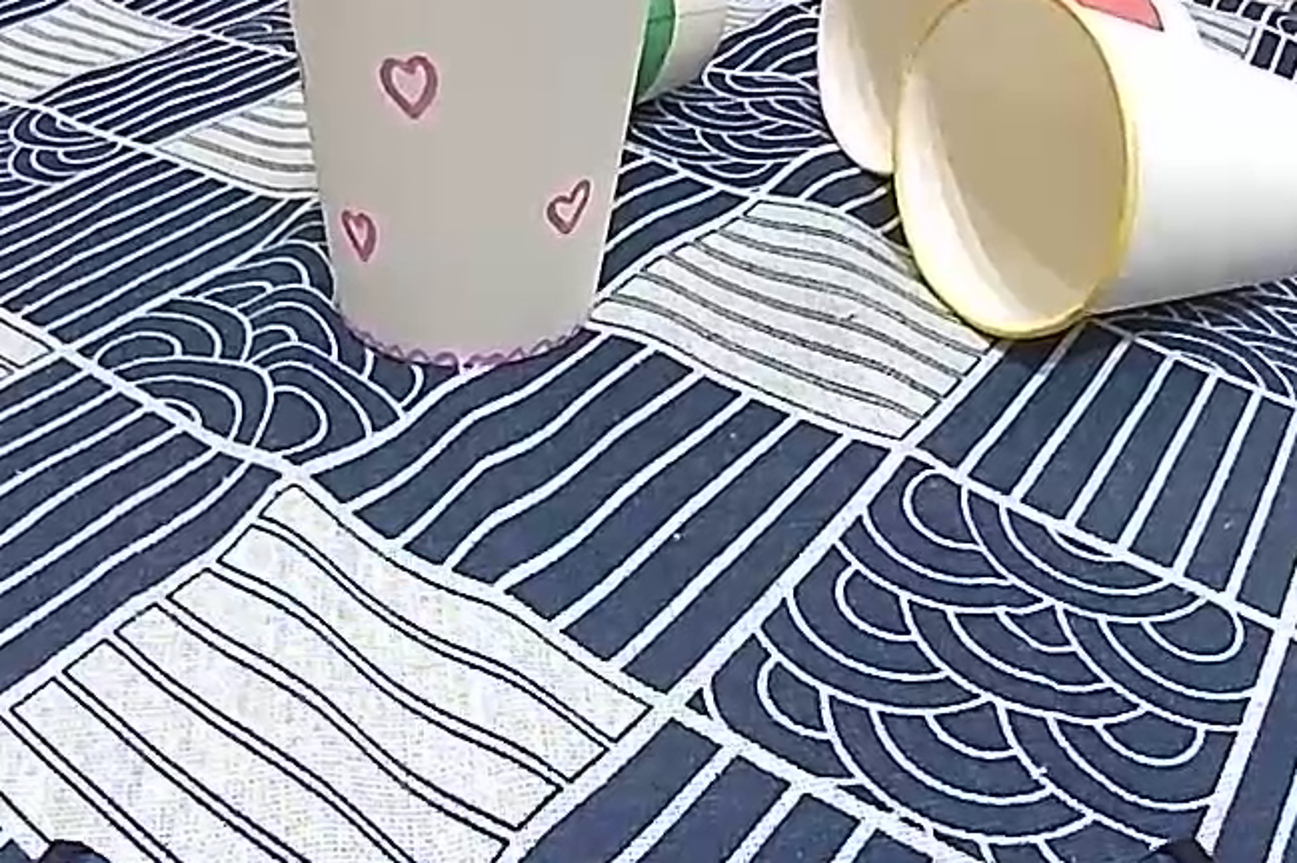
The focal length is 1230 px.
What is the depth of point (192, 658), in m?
0.171
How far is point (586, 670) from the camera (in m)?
0.173
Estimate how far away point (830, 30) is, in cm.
31.4
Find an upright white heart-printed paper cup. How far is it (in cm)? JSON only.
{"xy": [464, 108], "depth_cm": 19.3}
